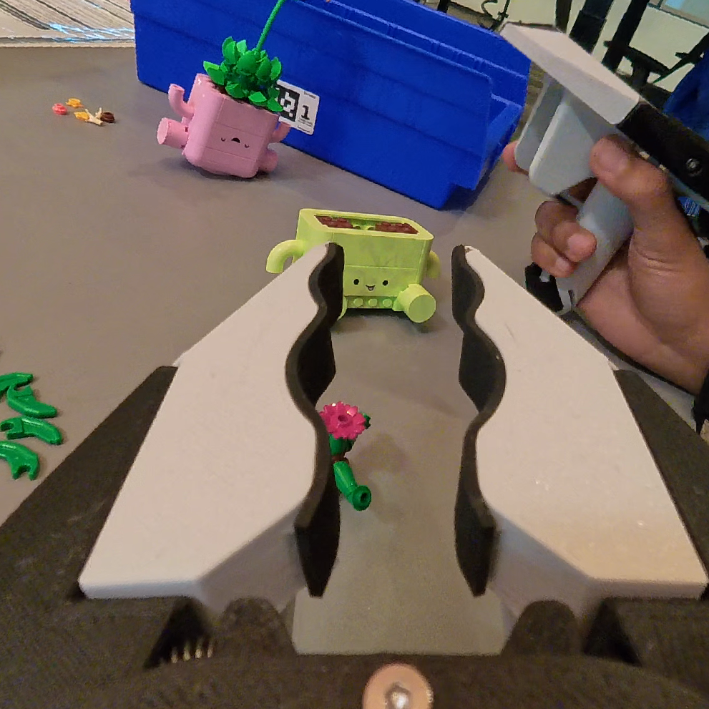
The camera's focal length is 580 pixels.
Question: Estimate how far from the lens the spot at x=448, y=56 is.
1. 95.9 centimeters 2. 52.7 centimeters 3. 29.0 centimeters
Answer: 2

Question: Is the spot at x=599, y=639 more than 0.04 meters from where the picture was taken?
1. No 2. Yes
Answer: 2

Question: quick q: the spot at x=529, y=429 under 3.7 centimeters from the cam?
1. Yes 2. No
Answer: 2

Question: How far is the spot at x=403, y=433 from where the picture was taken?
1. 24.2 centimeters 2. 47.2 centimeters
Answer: 1

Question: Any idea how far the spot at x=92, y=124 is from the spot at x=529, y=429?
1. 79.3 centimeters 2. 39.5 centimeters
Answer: 2

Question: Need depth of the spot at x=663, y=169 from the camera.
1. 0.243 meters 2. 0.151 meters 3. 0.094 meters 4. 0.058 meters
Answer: 1

